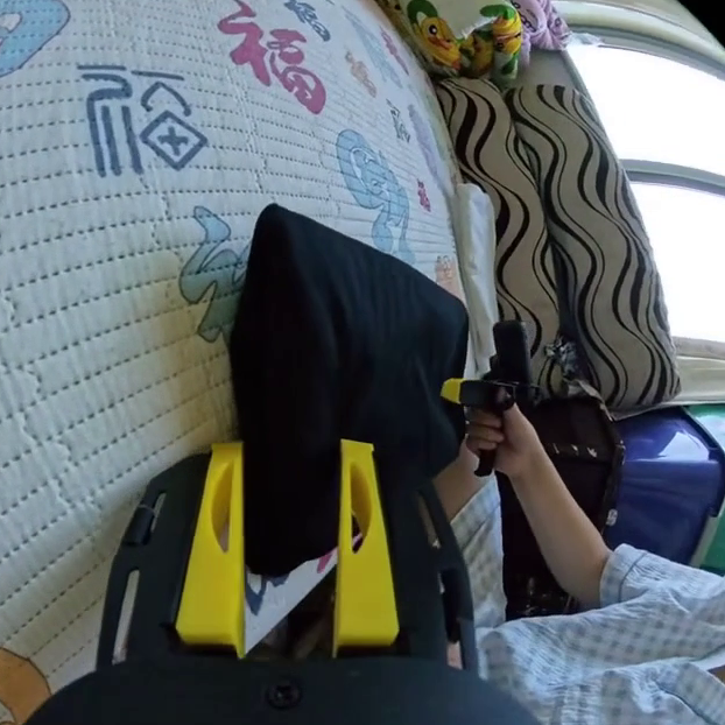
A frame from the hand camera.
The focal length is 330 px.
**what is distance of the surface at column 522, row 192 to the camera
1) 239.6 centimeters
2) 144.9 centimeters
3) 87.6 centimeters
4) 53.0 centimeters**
3

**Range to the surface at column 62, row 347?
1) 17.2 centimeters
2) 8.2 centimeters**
2

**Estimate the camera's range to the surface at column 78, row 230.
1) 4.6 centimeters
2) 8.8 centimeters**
2

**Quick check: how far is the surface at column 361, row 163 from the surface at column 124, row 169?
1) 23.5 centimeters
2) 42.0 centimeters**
1

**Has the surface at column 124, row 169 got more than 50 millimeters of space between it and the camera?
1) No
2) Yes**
2

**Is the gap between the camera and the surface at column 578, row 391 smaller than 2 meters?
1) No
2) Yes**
2

